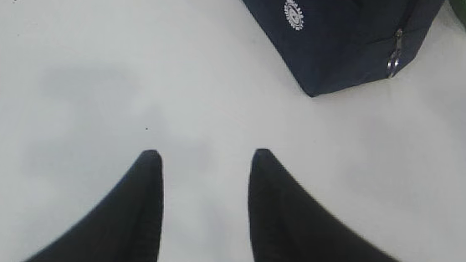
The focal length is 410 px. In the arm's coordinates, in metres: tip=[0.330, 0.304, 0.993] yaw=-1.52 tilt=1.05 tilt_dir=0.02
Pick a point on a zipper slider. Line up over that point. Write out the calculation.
Zipper slider: pixel (396, 55)
Spot straight below the gripper: below the image
Error right in the image ~ 0.170 m
Error up in the image ~ 0.179 m
Image right, in the arm's axes = (cos(yaw), sin(yaw)) = (cos(-1.52), sin(-1.52)) = (0.051, -0.999)
Image up, in the arm's axes = (-sin(yaw), cos(yaw)) = (0.999, 0.051)
Move = error right * image right + error up * image up = 0.170 * (0.051, -0.999) + 0.179 * (0.999, 0.051) = (0.187, -0.161) m
New position = tip + move = (0.330, 0.304) + (0.187, -0.161) = (0.517, 0.143) m
Length of the move = sqrt(0.187**2 + (-0.161)**2) = 0.247 m
Lined up before the move (within 0.02 m)? 0.247 >= 0.02, so no
